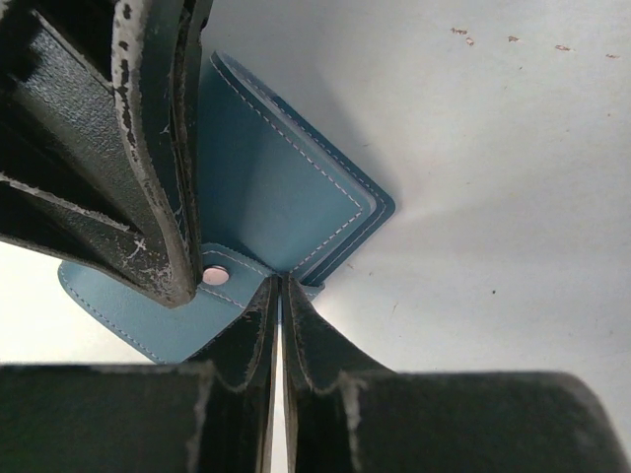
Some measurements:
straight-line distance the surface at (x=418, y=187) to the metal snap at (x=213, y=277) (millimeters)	78
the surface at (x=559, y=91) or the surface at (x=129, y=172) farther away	surface at (x=559, y=91)
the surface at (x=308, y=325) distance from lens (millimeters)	97
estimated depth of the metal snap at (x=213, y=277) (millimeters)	142
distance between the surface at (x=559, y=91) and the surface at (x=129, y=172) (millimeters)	131
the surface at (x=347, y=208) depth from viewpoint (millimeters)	136
